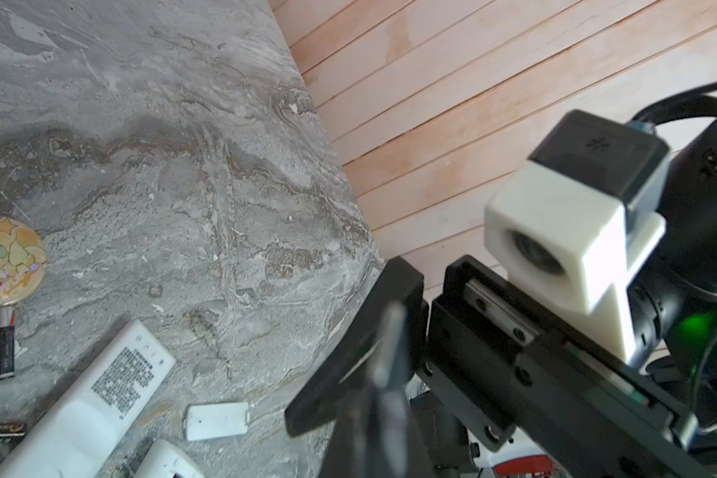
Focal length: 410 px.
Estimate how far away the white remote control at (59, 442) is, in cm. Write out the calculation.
Physical size ≈ 4.8 cm
Endpoints: (38, 423), (95, 474)
Size in pixels = √((95 - 38)² + (474 - 423)²) = 76 px
Distance = focal length · physical size / size in pixels = 410 · 4.8 / 76 = 25.9 cm
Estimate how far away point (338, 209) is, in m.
0.67
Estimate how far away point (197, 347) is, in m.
0.38
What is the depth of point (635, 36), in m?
0.61
